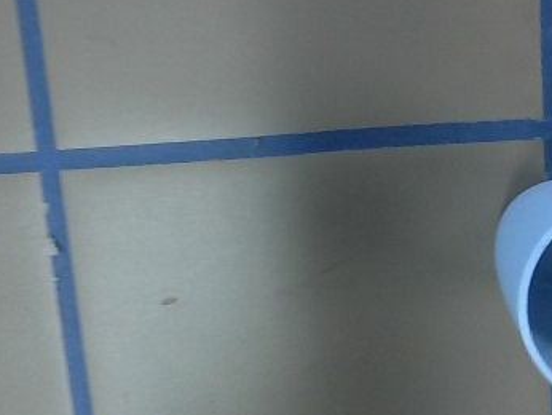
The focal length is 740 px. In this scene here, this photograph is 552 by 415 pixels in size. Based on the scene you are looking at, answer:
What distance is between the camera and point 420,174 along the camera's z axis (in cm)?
35.0

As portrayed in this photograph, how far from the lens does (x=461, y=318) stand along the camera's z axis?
1.189ft

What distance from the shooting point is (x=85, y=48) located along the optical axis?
354mm

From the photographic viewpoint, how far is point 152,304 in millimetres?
376

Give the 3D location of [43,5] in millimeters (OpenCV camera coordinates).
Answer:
(-108, -95, 352)

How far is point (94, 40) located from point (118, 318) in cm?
13.7

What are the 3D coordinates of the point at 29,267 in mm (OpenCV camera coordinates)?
(-122, 30, 378)

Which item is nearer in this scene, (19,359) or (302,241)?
(302,241)

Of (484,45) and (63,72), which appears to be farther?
(63,72)

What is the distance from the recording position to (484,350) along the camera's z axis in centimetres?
36.5

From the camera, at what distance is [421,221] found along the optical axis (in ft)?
1.164

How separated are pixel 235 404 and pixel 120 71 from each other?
0.175 meters

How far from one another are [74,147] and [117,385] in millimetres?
123

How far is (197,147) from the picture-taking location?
14.09 inches

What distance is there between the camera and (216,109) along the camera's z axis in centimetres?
35.4

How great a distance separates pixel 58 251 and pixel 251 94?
124 millimetres

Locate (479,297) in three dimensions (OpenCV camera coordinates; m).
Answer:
(0.100, 0.044, 0.360)

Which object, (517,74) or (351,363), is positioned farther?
(351,363)

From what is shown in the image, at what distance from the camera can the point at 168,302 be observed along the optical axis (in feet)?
1.233

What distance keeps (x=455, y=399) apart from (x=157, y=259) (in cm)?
16.5

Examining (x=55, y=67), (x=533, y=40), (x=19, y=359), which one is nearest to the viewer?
(x=533, y=40)

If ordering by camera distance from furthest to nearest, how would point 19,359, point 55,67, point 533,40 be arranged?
point 19,359 → point 55,67 → point 533,40

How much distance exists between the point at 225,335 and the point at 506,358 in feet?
0.462
